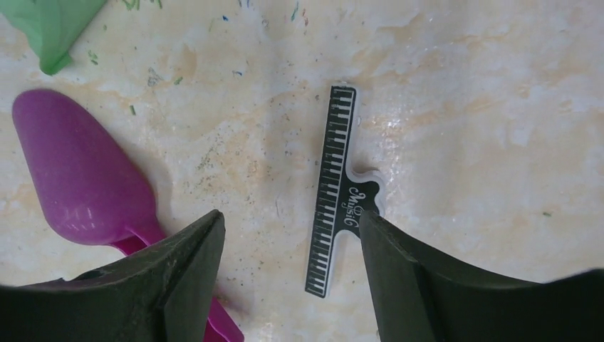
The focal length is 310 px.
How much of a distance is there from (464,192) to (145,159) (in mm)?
222

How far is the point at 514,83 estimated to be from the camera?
0.19 meters

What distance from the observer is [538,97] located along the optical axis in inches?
7.55

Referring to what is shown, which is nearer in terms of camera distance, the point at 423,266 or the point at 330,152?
the point at 423,266

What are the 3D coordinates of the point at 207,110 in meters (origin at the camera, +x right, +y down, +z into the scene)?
(-0.064, -0.042, 0.206)

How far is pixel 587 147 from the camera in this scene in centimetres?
19.6

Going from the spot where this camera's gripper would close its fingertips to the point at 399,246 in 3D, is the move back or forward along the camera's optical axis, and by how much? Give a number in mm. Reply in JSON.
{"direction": "back", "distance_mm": 51}

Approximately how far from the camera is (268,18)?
0.19 m

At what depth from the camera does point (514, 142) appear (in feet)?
0.65

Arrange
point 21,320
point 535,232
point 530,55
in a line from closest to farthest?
point 21,320, point 530,55, point 535,232

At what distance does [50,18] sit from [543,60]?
0.29 metres

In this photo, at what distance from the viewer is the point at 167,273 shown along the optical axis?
8.3cm

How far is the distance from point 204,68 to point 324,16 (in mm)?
84

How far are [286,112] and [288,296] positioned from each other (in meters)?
0.14

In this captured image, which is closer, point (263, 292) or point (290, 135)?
point (290, 135)

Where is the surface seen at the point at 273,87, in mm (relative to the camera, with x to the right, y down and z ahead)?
(-19, -56, 201)

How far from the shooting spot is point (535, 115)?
0.637ft

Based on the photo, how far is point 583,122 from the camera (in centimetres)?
19.3

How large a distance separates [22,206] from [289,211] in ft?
0.67

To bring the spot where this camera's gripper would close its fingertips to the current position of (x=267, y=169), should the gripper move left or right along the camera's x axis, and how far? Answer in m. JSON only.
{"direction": "left", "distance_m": 0.020}

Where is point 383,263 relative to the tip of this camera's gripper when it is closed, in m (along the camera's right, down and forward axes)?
(0.033, 0.012, -0.038)

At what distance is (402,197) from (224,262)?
138 millimetres

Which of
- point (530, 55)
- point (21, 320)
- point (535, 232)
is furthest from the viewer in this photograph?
point (535, 232)

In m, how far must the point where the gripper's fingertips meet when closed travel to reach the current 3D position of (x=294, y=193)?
0.07

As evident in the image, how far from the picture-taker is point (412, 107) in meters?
0.20

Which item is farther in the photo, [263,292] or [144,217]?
[263,292]

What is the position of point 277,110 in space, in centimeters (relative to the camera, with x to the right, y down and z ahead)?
(-1.6, -4.1, 20.4)
